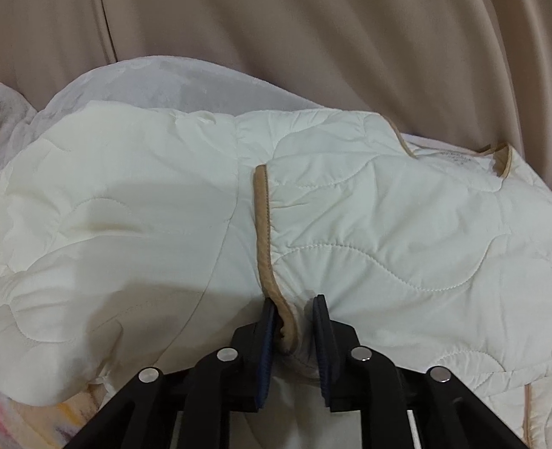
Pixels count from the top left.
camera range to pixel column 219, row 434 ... 4.6 cm
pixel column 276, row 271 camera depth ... 13.8 cm
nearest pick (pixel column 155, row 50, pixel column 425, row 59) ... Pixel column 425, row 59
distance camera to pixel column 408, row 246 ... 14.4 cm
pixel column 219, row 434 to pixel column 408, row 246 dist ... 14.1 cm
